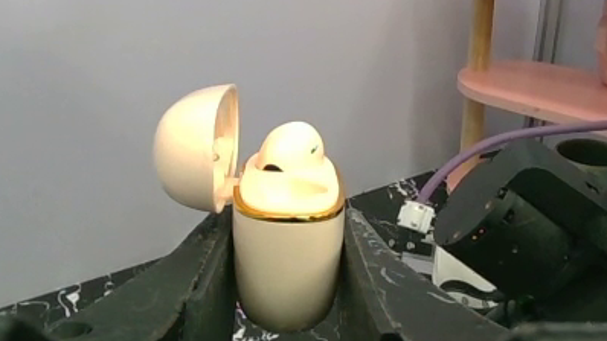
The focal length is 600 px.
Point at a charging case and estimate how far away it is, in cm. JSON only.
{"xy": [285, 195], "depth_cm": 11.1}
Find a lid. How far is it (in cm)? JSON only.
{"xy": [194, 149], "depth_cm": 11.1}
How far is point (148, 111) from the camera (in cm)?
71.6
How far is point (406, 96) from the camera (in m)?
0.916
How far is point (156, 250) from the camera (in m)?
0.795
